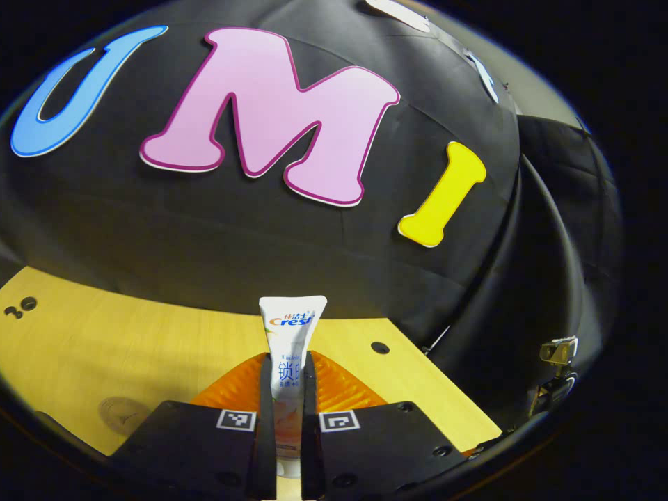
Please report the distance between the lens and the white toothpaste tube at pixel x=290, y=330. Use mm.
Roughly 135 mm.
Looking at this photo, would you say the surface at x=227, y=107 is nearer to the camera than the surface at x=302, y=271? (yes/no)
Yes.
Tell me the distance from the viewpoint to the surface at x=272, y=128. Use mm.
Roughly 271 mm.
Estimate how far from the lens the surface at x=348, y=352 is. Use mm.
Roughly 456 mm.
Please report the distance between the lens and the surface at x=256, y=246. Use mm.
Roughly 370 mm.
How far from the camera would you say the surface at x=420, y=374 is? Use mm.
Roughly 450 mm.
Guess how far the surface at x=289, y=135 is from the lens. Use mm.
Roughly 287 mm.
